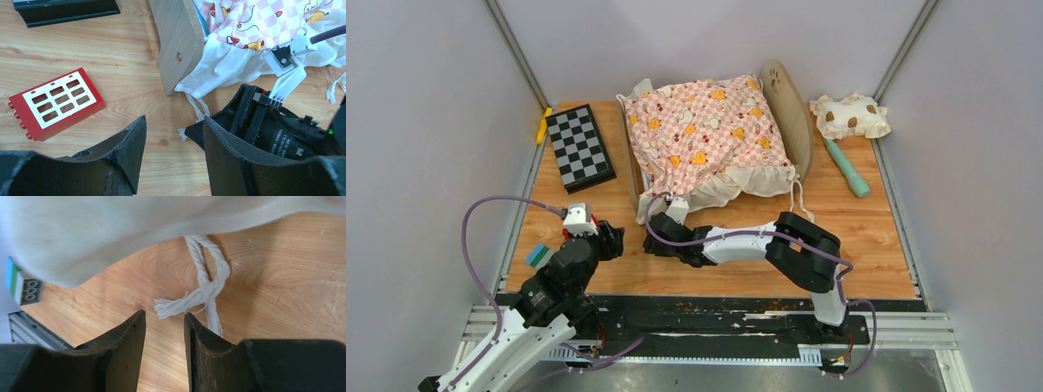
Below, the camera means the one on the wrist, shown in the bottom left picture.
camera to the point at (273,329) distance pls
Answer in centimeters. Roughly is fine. About 13 cm
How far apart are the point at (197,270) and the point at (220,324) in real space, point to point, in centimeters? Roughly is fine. About 5 cm
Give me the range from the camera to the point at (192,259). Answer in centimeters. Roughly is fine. About 15 cm
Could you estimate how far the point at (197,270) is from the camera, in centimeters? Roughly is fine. About 14 cm
